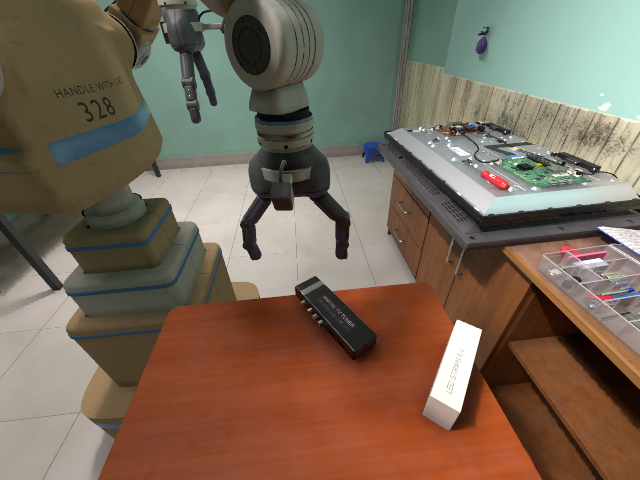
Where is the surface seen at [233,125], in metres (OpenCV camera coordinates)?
(-0.819, -1.084, 2.632)

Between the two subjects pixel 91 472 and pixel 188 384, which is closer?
pixel 188 384

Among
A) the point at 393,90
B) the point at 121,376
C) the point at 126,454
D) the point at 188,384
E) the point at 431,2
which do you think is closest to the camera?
the point at 126,454

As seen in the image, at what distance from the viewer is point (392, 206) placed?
157.8 cm

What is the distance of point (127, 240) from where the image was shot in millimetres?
630

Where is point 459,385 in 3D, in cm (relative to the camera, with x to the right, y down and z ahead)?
(16.9, 17.6, 33.7)

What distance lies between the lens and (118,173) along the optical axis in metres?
0.53

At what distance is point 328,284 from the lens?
1436 millimetres

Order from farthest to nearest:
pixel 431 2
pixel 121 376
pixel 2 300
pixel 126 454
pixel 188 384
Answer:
1. pixel 431 2
2. pixel 2 300
3. pixel 121 376
4. pixel 188 384
5. pixel 126 454

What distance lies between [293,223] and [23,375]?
1.44m

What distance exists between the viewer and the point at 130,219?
65.6 cm

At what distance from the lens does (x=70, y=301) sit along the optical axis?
141.2 centimetres

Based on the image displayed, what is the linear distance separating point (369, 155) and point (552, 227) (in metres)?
2.15

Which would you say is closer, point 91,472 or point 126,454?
point 126,454

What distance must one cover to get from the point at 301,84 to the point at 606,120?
3.315ft

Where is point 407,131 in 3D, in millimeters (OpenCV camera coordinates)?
(363, -450, 1154)

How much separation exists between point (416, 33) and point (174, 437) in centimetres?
282.7

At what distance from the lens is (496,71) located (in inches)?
47.54

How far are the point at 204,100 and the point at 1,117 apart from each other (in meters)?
2.45

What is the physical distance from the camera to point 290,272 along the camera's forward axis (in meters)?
1.52

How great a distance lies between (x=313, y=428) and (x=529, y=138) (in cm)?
125.2

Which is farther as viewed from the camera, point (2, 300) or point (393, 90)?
point (393, 90)

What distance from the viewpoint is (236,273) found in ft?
5.02
